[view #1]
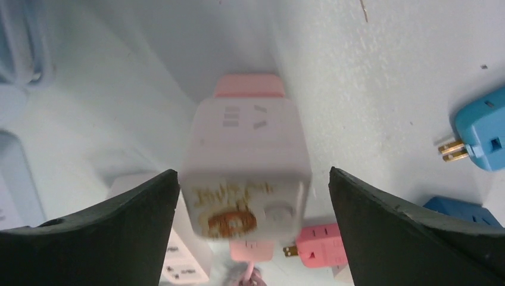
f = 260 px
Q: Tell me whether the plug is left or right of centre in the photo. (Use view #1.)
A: right
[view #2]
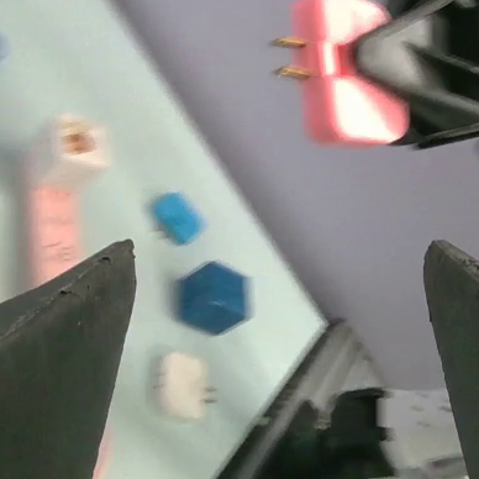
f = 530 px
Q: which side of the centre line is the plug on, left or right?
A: right
